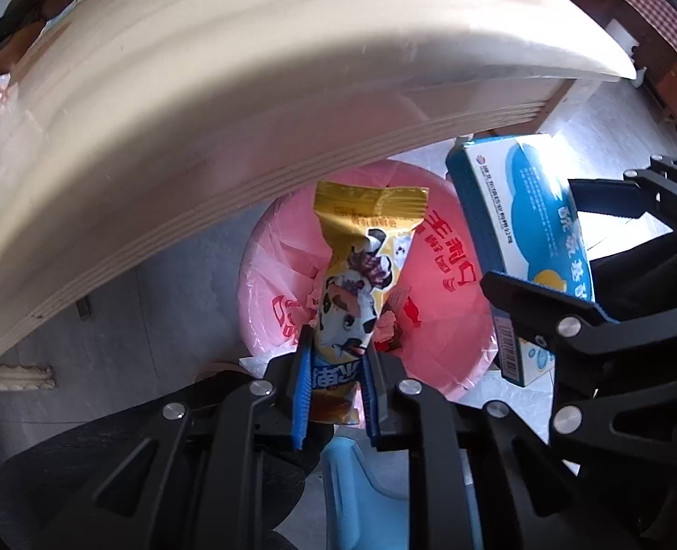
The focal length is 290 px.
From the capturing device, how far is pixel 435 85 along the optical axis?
0.332 ft

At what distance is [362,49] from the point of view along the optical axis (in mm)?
75

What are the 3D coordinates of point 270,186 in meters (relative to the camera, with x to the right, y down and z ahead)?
(-0.042, -0.054, 0.167)

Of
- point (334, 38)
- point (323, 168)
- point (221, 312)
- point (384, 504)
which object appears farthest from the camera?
point (221, 312)

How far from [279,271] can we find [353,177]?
12.5cm

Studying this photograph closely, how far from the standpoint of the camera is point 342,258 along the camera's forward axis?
95 mm

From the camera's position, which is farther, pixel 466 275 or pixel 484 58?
pixel 466 275

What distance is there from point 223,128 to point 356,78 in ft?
0.167

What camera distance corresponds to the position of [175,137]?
7.8cm

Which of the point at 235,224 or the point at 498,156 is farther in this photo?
the point at 235,224

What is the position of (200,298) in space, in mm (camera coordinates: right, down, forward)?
(-277, 49, 528)

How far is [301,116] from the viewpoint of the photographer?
3.86 inches

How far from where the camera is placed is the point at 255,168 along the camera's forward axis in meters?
0.135

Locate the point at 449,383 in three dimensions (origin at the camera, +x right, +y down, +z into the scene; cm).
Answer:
(10.4, 10.2, 24.1)

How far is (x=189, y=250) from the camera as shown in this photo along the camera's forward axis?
0.546 m

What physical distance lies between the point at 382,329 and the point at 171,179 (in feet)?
1.298

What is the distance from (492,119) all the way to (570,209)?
11.9cm

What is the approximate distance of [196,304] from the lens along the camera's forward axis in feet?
1.724

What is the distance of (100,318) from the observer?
0.516m

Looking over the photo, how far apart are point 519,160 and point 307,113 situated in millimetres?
91

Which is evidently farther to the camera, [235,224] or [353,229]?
[235,224]

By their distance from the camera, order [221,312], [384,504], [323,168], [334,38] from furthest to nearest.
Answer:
1. [221,312]
2. [384,504]
3. [323,168]
4. [334,38]
